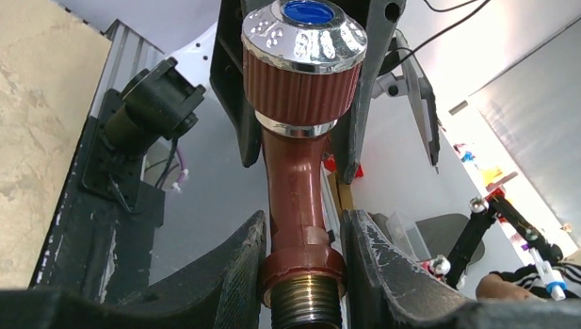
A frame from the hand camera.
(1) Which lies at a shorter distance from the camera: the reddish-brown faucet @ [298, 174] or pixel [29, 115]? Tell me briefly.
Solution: It looks like the reddish-brown faucet @ [298, 174] is nearer.
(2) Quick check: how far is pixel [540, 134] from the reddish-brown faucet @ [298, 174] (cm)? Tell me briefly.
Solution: They're about 289.8cm apart.
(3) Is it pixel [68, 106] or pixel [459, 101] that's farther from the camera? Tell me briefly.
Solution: pixel [459, 101]
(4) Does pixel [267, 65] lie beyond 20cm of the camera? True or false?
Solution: false
